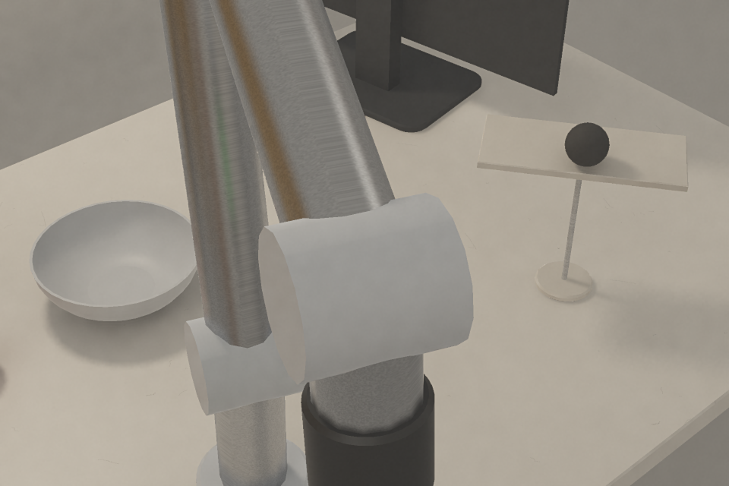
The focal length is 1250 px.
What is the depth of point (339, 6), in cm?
164.8
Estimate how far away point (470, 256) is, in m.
1.385
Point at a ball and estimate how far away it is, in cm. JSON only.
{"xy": [587, 144], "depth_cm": 118.5}
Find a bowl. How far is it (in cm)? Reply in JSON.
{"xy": [115, 259], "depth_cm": 136.3}
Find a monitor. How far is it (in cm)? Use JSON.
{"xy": [453, 31], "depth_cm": 154.7}
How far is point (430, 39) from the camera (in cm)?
157.7
